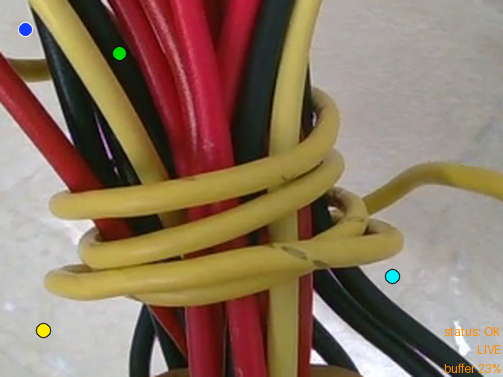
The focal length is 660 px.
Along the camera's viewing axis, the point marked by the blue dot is 20.2 cm out.
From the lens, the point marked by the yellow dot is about 21.5 cm away.
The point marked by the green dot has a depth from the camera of 6.4 cm.
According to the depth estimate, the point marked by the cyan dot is 17.8 cm from the camera.
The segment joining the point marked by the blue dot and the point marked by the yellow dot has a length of 9.6 cm.
